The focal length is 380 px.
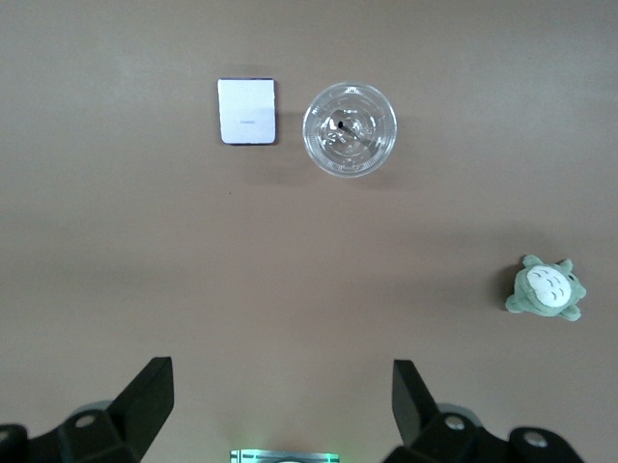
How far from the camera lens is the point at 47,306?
0.60 metres

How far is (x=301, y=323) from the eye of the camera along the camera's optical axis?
1.988 ft

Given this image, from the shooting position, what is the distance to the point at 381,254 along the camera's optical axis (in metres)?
0.58

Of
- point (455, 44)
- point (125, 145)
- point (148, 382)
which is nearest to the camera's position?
point (148, 382)

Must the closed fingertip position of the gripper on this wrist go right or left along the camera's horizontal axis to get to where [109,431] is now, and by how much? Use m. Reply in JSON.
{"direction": "left", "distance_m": 0.047}

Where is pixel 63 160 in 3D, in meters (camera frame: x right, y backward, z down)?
(-0.362, -0.540, -0.106)

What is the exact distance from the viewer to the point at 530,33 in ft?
1.64

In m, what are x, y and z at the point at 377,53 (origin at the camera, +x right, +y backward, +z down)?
(0.089, -0.506, -0.245)

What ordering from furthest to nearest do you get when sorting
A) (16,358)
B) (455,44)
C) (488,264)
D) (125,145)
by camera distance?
(16,358), (488,264), (125,145), (455,44)

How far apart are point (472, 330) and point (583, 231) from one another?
228mm

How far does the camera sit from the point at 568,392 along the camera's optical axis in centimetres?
64.0

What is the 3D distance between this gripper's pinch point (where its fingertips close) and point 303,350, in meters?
0.47

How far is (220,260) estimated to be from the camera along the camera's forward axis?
0.58 m

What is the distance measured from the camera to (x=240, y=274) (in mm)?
585

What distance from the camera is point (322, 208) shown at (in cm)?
56.0

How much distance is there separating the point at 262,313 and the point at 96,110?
15.15 inches

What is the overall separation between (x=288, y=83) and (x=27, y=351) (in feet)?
2.00

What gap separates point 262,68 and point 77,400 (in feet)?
2.07

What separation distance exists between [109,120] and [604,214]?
0.74 meters

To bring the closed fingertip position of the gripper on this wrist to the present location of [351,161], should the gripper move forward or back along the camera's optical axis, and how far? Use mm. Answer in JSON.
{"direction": "forward", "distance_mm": 240}

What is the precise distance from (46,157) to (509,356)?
31.10 inches

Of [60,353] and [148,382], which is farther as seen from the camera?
[60,353]

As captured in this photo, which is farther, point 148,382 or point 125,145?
point 125,145

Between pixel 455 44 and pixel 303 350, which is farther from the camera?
pixel 303 350

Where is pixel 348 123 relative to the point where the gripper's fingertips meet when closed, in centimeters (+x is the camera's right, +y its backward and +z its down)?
(4.9, -22.9, -17.4)

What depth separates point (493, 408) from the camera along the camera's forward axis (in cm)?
64.8

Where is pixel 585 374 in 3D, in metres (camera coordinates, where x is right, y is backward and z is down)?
(0.468, -0.631, 0.242)
